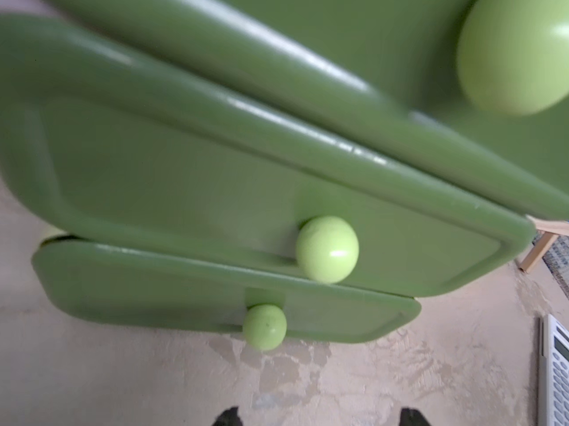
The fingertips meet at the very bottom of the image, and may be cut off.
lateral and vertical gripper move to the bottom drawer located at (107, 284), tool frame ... Left 3.6 inches, up 0.9 inches.
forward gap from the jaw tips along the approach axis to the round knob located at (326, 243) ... 1.2 inches.
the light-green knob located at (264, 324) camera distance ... 6.0 inches.
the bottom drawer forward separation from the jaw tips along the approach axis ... 1.8 inches.
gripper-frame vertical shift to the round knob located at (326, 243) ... Up 1.8 inches.
